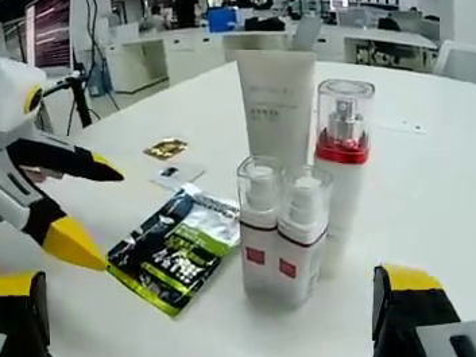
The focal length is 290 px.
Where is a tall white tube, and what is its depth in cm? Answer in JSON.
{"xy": [274, 107], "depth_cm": 20.2}
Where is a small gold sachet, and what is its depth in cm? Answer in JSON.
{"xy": [165, 148], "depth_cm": 51.1}
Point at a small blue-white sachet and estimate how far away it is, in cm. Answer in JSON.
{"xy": [175, 177], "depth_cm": 42.2}
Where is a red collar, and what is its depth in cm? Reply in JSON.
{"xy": [341, 154], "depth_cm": 17.5}
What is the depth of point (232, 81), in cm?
89.2
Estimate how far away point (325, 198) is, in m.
0.165
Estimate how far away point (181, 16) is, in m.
4.118
